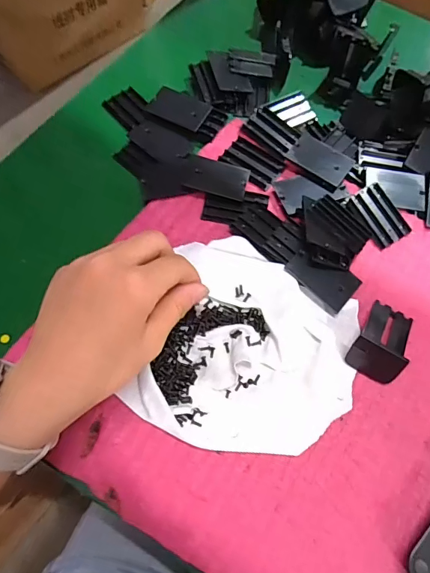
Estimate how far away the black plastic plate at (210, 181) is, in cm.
36.8
